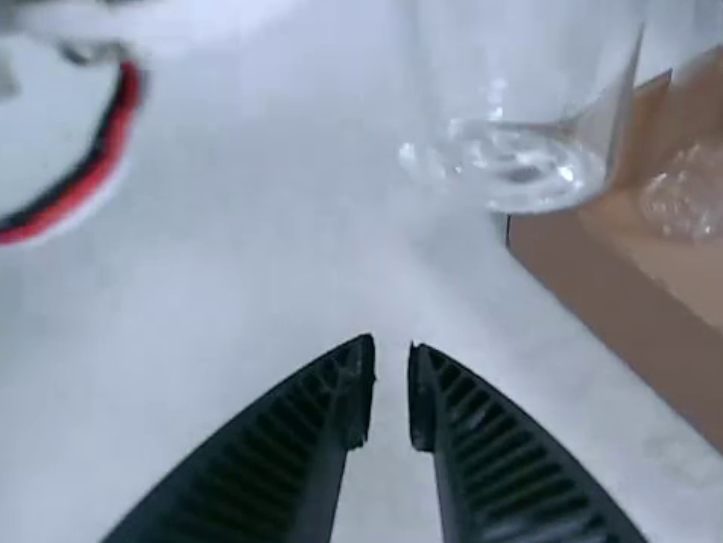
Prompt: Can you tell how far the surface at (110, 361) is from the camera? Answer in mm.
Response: 284 mm

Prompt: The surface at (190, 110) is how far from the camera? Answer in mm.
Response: 398 mm

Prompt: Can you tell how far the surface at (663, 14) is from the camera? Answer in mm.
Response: 409 mm

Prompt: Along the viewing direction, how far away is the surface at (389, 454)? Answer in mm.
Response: 241 mm

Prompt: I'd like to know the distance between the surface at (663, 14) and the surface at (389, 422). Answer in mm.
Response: 318 mm

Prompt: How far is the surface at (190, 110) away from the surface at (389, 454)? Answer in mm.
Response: 244 mm

